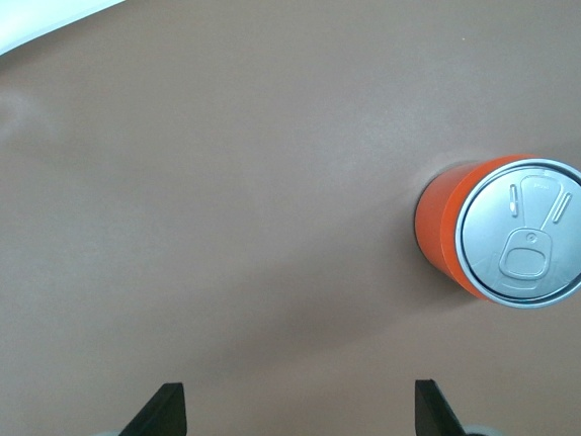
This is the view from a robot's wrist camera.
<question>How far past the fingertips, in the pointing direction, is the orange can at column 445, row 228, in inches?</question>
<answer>11.7 in.</answer>
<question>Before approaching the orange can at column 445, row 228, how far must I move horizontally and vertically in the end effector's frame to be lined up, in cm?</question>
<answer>Right 15.3 cm, up 4.4 cm.</answer>
